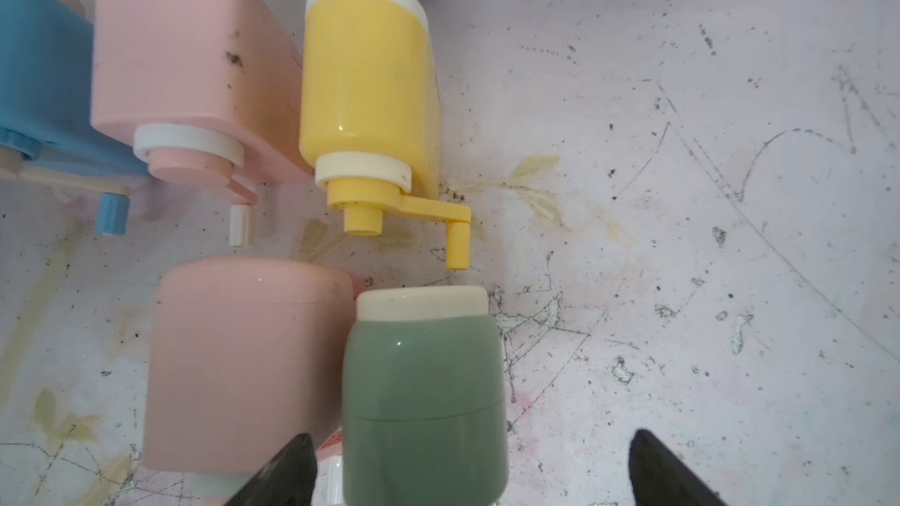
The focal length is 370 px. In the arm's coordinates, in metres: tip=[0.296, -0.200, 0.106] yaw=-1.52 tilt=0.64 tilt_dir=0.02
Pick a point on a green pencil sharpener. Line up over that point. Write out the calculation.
Green pencil sharpener: at (426, 409)
Going straight down, the gripper lands at: (472, 434)
Offset right in the picture ≈ -0.014 m
Offset up in the picture ≈ 0.007 m
Picture right, in the arm's axes = (cos(yaw), sin(yaw)) = (cos(-1.52), sin(-1.52)) = (0.051, -0.999)
Picture up, in the arm's axes = (-sin(yaw), cos(yaw)) = (0.999, 0.051)
Move = offset right · picture right + offset up · picture up = -0.014 · (0.051, -0.999) + 0.007 · (0.999, 0.051) = (0.006, 0.014) m
New position = tip + move = (0.296, -0.200) + (0.006, 0.014) = (0.302, -0.186) m
Length of the move = √(0.006² + 0.014²) = 0.015 m
Lined up to begin with (within 0.02 m)? 0.015 < 0.02, so yes
